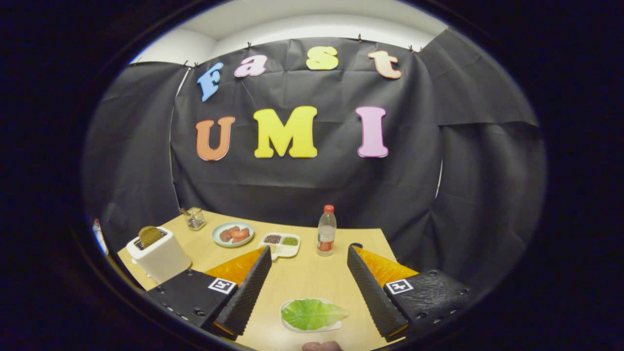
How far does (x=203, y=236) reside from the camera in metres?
0.54

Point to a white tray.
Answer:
(334, 326)

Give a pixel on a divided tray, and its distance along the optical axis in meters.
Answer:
(280, 244), 0.559 meters

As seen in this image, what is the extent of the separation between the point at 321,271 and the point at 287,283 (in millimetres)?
127

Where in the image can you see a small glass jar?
(195, 218)

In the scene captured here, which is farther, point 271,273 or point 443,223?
point 443,223

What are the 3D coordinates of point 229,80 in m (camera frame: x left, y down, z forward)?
(0.584, -0.753, 0.715)

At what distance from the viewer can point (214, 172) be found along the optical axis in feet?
2.73

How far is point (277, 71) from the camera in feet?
2.29

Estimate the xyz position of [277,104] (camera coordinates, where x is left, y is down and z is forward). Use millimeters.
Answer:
(212, -466, 747)

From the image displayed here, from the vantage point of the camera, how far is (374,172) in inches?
30.50

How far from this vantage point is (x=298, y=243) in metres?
0.58

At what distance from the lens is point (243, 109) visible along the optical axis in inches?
30.27

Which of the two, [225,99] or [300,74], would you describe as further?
[225,99]

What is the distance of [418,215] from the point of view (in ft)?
2.55

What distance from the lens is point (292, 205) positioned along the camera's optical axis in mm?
844

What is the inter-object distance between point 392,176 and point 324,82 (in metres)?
0.69

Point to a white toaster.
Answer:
(160, 253)

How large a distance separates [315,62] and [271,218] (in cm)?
109.7

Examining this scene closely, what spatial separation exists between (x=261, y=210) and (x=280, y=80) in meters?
0.88

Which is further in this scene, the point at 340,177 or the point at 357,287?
the point at 340,177

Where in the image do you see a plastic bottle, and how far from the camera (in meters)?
(326, 237), 0.480 meters
